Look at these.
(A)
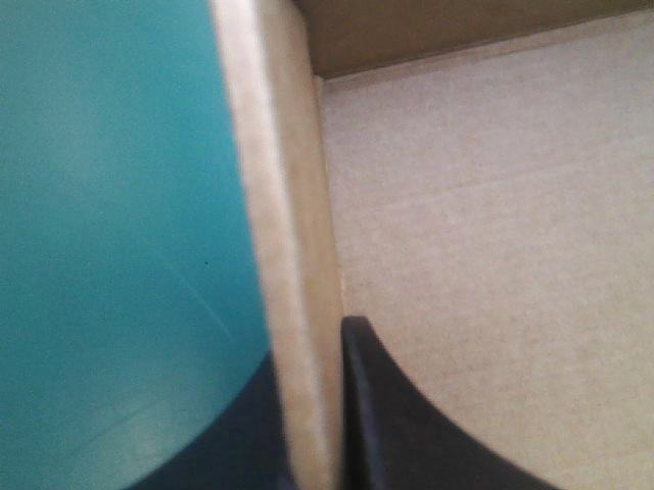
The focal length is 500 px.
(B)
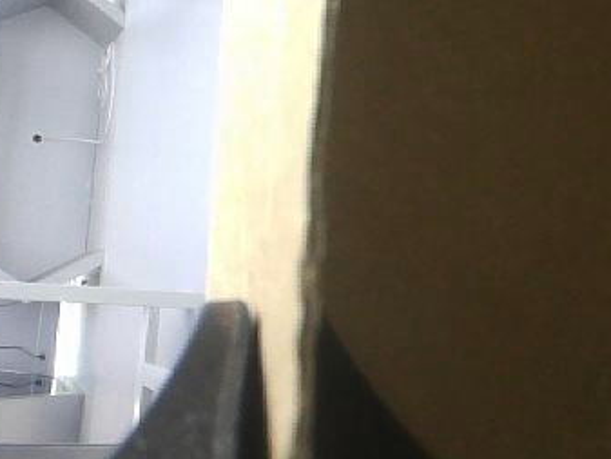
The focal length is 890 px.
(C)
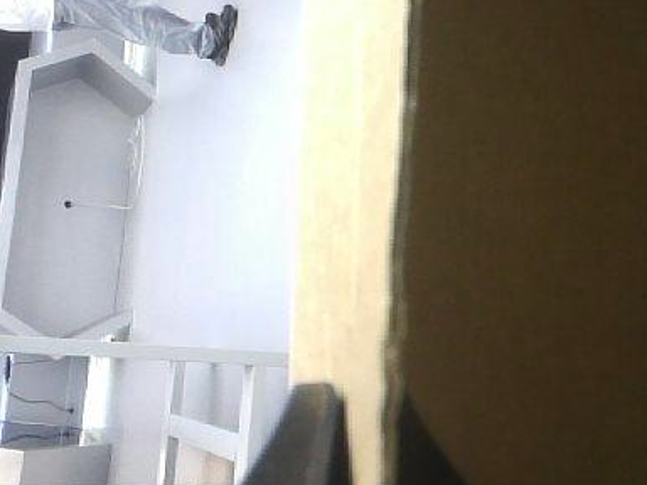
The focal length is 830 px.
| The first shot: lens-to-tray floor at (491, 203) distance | 0.155 m |
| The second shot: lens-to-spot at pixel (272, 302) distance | 0.105 m |
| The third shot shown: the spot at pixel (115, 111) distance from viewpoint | 4.782 m |
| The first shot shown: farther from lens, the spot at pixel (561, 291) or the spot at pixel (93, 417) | the spot at pixel (93, 417) |
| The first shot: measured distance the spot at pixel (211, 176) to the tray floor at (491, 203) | 0.192 m |
